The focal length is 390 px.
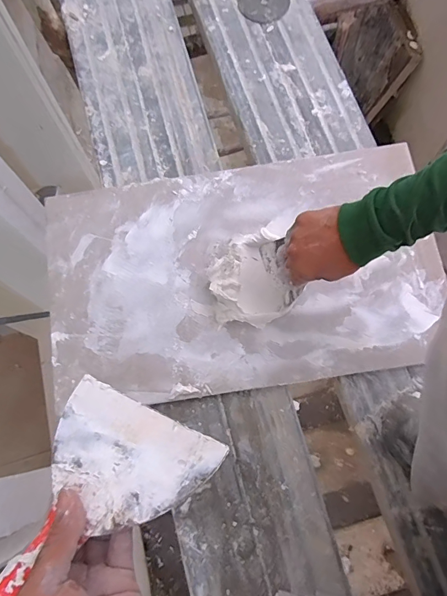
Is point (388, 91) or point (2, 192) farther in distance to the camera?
point (388, 91)

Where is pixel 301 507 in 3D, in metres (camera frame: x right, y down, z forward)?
(0.107, 0.288, 0.533)

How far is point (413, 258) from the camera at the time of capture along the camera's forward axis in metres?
0.604

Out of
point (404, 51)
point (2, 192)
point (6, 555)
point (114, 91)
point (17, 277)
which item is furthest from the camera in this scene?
point (404, 51)

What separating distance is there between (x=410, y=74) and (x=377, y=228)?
2.314 m

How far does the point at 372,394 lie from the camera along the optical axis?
1.860ft

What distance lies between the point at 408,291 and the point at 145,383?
41.3 centimetres

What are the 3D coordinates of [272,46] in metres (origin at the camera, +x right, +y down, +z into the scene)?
(0.089, -0.460, 0.738)

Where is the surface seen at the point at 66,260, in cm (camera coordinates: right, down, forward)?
(-24.5, -5.9, 62.1)

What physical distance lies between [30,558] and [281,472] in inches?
14.41

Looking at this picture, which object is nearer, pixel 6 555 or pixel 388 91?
pixel 6 555

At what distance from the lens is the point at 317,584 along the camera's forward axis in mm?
512

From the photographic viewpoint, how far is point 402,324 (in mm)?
582

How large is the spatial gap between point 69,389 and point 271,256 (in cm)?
35.5

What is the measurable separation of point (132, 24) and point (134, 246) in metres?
0.446

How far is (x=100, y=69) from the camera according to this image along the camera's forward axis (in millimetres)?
723

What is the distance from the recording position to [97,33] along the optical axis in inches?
29.30

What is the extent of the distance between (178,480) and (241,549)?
305 mm

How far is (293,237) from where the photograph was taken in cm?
48.3

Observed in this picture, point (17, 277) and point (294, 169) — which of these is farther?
point (17, 277)

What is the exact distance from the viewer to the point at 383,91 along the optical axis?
7.813ft

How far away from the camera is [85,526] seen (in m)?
0.272

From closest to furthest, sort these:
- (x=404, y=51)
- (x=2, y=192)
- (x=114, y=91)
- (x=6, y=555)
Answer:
(x=6, y=555), (x=114, y=91), (x=2, y=192), (x=404, y=51)
